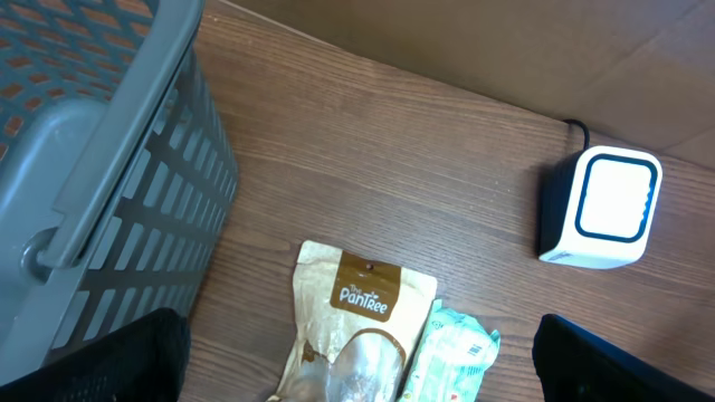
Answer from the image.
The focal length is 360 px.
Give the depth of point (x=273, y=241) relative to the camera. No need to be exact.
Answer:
41 centimeters.
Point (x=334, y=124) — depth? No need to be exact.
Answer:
44 centimeters.
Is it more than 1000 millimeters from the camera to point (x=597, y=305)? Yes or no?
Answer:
No.
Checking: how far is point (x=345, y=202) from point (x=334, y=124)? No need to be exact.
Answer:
10 centimeters.
